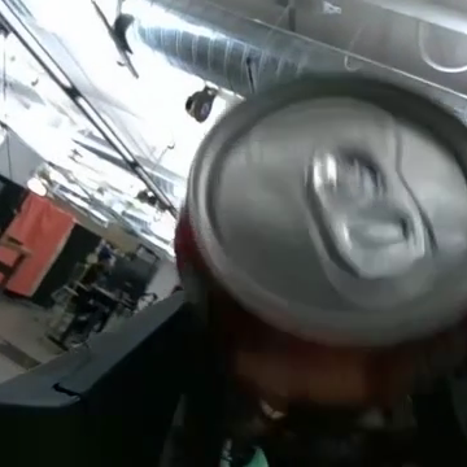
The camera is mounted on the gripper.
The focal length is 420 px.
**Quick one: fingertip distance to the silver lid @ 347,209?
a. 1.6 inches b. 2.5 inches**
a. 1.6 inches

